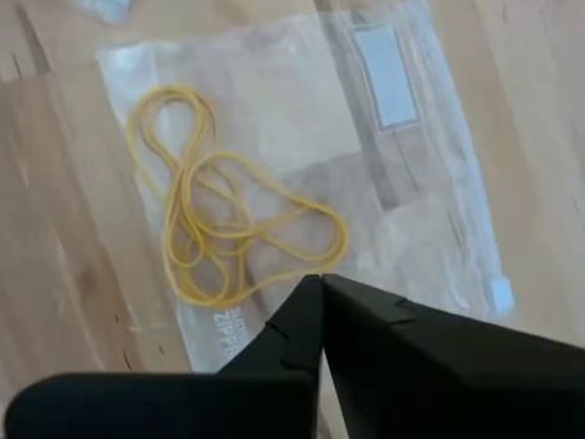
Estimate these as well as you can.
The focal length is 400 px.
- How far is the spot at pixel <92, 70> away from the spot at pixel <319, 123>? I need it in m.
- 0.098 m
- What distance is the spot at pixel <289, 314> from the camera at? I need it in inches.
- 3.1 in
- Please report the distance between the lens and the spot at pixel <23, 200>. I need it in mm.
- 147 mm
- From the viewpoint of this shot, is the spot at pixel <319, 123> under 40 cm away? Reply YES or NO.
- YES
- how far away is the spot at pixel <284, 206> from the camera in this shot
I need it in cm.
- 17.5 cm
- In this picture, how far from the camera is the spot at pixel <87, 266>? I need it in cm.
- 15.2 cm
